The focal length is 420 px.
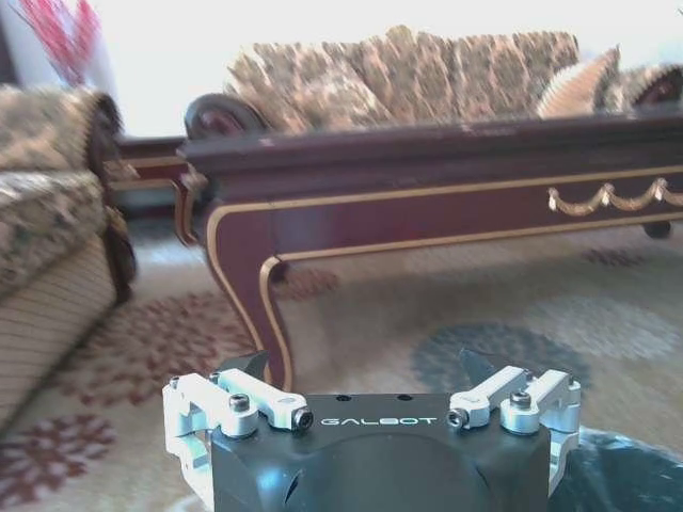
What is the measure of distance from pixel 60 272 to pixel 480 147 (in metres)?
0.96

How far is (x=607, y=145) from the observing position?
2.423 feet

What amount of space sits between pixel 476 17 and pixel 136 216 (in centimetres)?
245.2

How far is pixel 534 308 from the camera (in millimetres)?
1164

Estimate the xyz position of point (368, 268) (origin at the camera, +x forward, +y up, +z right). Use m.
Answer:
(1.565, -0.022, 0.093)

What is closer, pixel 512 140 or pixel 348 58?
pixel 512 140

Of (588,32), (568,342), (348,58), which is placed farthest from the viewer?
(588,32)

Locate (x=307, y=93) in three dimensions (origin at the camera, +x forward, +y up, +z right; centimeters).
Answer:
(215.6, 87.1, -18.3)

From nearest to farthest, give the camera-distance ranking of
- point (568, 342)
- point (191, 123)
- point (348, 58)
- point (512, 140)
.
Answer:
point (512, 140)
point (568, 342)
point (191, 123)
point (348, 58)

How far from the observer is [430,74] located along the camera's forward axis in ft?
7.76

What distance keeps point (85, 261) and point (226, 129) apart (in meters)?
0.83

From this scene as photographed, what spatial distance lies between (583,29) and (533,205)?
8.865ft

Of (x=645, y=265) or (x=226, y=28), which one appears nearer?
(x=645, y=265)

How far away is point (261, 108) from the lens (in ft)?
5.99

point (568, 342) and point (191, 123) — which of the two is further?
point (191, 123)

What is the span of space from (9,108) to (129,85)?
4.913 feet

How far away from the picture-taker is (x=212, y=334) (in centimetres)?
114.1

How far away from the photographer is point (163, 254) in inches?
74.20

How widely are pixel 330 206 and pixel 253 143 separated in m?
0.16

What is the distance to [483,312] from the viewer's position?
1164 mm

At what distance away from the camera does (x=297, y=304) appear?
129.1cm

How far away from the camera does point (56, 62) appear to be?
7.142 ft

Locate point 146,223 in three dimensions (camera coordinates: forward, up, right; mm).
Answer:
(2511, 234, -1179)
